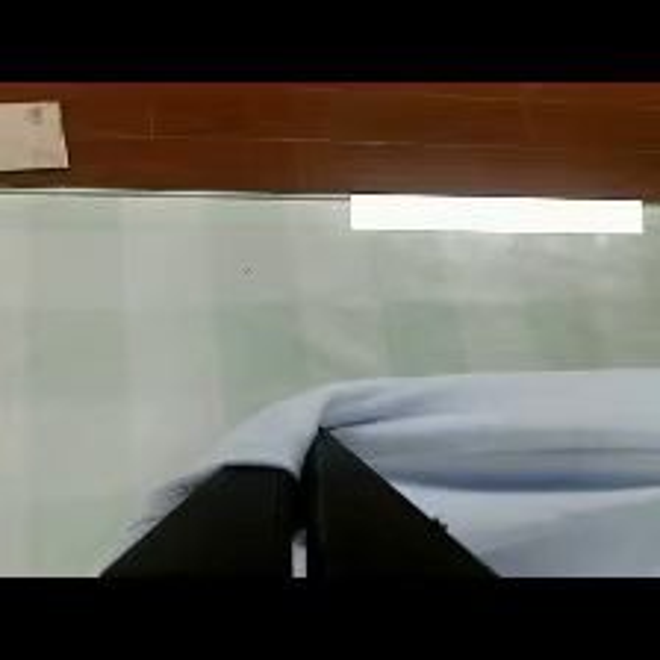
**Question:** Estimate, in the real 3D scene, the distance from the spot at pixel (514, 251) to the spot at pixel (198, 260). Give it in centimeters.
**Answer:** It comes to 16.3 cm.

**Question:** Give me the direct distance from the spot at pixel (254, 304) to the spot at pixel (399, 175). Give it in centimeters.
**Answer:** That's roughly 11.2 cm.

**Question:** Which one is less deep in the scene, the spot at pixel (254, 304) or the spot at pixel (113, 481)?
**Answer:** The spot at pixel (113, 481) is in front.

**Question:** Depth reading at the spot at pixel (514, 251), in centimeters?
**Answer:** Its depth is about 36.7 cm.

**Question:** How far away from the viewer does the spot at pixel (198, 260) sit, in centimeters?
**Answer:** Around 32.4 cm.

**Question:** Depth estimate for the spot at pixel (181, 355), please. Give it in centimeters.
**Answer:** Roughly 30.3 cm from the viewpoint.

**Question:** Distance of the spot at pixel (493, 281) from the lens, in centimeters?
**Answer:** 35.6 cm, roughly.

**Question:** Say how far the spot at pixel (113, 481) is from the spot at pixel (181, 355). Give it in centimeters.
**Answer:** That's roughly 6.0 cm.

